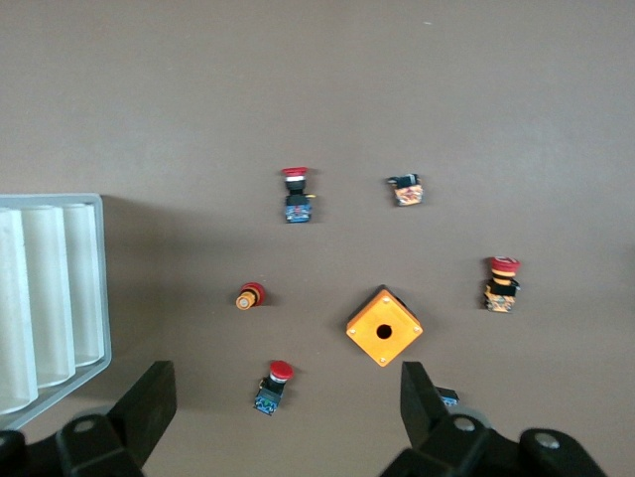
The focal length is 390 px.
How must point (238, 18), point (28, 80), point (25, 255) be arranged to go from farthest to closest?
point (28, 80)
point (238, 18)
point (25, 255)

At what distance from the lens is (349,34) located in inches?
20.95

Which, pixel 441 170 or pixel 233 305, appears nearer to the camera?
pixel 441 170

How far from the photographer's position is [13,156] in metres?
0.61

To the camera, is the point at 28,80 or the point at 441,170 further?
the point at 28,80

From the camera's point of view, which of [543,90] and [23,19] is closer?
[543,90]

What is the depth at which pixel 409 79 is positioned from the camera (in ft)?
1.75

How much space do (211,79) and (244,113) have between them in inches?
2.71

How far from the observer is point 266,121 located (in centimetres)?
56.1

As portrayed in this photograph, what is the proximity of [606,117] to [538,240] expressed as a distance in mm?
184

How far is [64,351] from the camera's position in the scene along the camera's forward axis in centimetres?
54.6

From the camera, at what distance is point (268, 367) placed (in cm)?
61.6

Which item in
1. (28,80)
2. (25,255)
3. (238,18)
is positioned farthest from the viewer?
(28,80)

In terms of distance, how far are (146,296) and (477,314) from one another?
0.52 meters

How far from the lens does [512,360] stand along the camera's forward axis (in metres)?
0.57

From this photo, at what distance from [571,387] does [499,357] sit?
0.374ft

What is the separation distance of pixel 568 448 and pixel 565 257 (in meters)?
0.54

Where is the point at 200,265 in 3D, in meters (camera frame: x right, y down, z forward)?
(-0.188, 0.036, 0.603)

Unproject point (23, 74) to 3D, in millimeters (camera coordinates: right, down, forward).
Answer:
(-459, -261, 590)

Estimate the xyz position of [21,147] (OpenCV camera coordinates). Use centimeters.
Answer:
(-47.7, -15.2, 60.7)

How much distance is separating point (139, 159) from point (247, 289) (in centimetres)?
26.1

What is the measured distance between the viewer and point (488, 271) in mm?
559

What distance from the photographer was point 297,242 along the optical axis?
582mm
